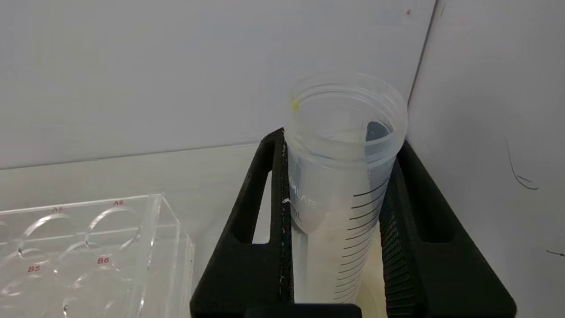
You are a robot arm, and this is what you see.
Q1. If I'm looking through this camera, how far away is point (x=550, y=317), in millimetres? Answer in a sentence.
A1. Point (x=550, y=317) appears at a camera distance of 162 millimetres.

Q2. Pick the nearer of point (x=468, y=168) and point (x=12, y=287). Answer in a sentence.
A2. Comparing how far point (x=468, y=168) and point (x=12, y=287) are from the camera, the nearer is point (x=12, y=287).

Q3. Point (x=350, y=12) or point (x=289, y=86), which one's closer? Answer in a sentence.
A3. Looking at point (x=289, y=86) and point (x=350, y=12), what sits nearer the lens is point (x=350, y=12).

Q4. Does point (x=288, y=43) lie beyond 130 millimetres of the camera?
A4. Yep

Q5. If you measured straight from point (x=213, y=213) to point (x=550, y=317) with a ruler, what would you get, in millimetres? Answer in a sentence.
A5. The distance from point (x=213, y=213) to point (x=550, y=317) is 231 millimetres.

